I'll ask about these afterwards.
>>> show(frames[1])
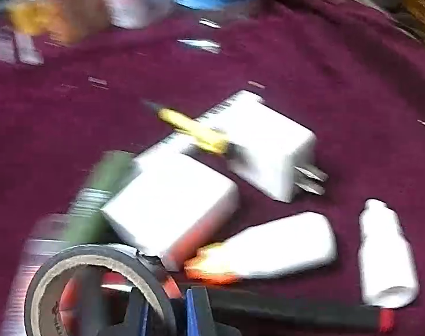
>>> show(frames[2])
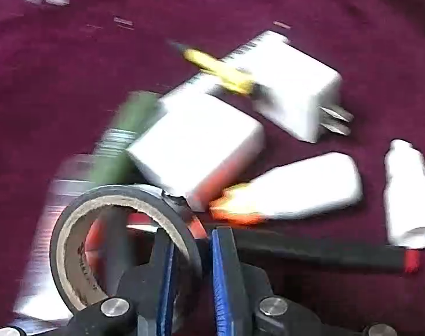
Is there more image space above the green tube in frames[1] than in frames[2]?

yes

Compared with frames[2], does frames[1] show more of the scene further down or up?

up

